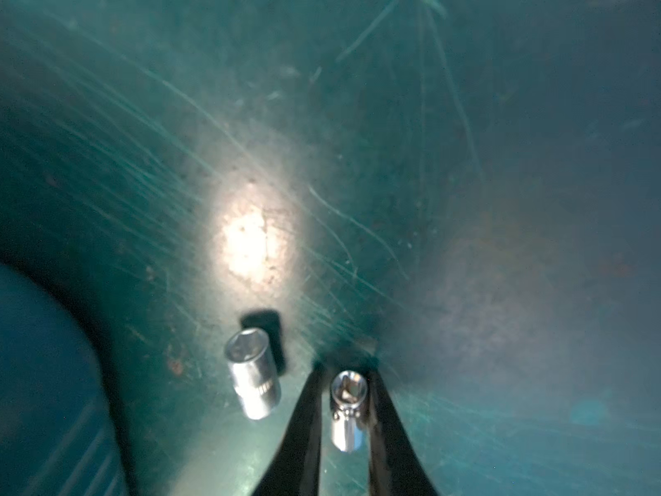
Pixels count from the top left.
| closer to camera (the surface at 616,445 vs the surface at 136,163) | surface at 136,163 |
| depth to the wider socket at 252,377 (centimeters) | 8 |
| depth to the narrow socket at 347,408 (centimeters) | 8 |
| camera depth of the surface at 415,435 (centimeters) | 10 |
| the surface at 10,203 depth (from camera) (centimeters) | 7 |
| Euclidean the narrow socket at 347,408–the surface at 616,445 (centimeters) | 10 |
